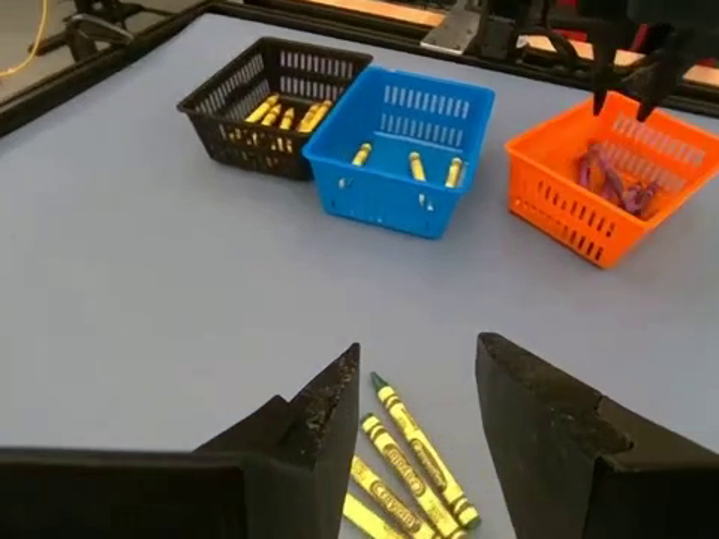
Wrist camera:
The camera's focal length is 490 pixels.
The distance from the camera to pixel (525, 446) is 8 centimeters.
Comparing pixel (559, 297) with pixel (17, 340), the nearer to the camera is pixel (17, 340).
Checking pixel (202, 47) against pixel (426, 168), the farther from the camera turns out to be pixel (202, 47).
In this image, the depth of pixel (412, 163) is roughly 41 centimeters.
